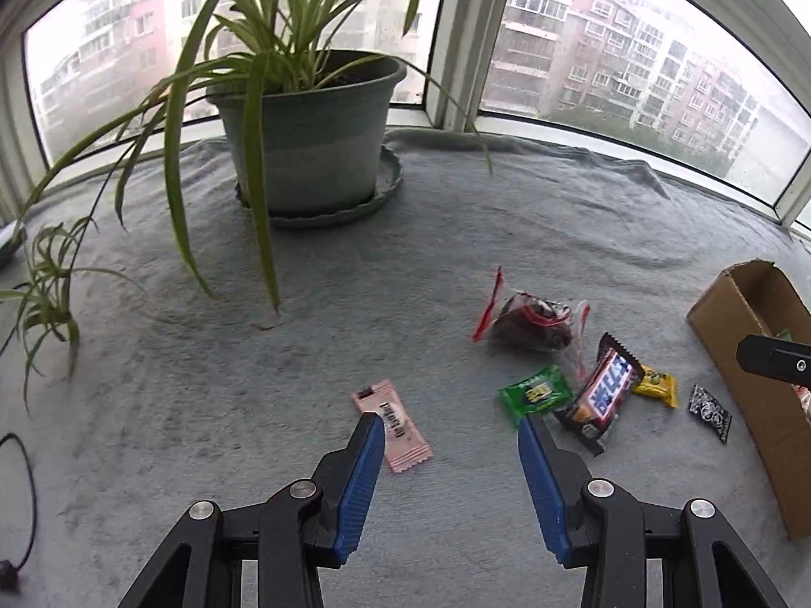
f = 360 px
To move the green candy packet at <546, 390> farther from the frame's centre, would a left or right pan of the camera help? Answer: left
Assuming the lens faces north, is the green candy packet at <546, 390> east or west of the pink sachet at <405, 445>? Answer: east
